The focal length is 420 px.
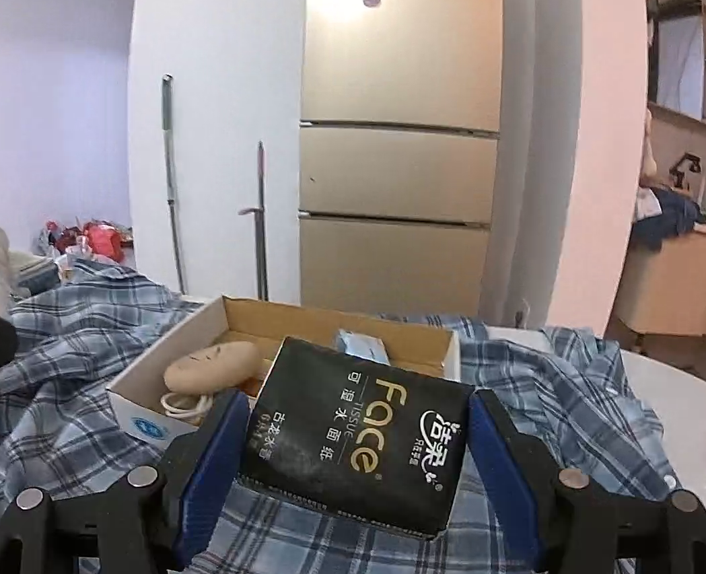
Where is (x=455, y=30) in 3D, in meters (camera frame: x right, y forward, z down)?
(0.260, 0.883, -0.651)

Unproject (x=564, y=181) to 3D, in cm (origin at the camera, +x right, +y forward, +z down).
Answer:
(64.6, 112.0, -32.3)

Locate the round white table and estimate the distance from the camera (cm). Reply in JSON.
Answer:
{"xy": [691, 397], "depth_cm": 32.8}

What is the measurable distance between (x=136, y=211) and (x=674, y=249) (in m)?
2.15

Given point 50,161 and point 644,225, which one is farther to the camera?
point 50,161

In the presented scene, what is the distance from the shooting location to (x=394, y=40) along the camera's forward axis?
2.991 ft

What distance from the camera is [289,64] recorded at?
141.5 cm

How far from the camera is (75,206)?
269.7cm

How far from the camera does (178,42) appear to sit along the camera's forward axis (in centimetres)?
140.5

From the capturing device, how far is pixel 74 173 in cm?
260.9

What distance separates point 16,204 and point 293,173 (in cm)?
219.7

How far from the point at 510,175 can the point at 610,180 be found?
1.633 ft

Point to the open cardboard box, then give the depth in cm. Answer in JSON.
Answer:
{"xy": [139, 411], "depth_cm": 24.5}

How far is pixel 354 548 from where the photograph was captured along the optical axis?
202 mm

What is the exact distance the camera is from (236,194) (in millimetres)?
1627

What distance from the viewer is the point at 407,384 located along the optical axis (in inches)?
4.71

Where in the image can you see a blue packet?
[361,346]

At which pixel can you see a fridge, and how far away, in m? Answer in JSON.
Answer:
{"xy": [402, 107], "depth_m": 0.973}

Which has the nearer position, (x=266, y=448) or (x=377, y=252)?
(x=266, y=448)

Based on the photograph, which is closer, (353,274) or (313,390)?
(313,390)

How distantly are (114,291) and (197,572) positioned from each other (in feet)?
1.26
